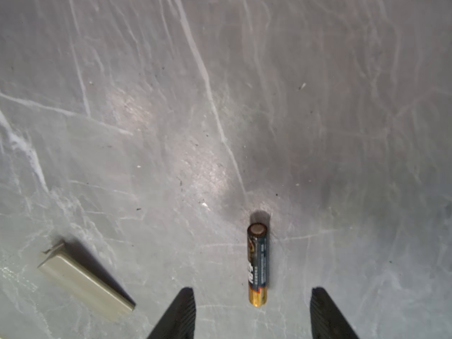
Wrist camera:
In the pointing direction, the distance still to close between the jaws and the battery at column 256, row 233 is 28 millimeters.
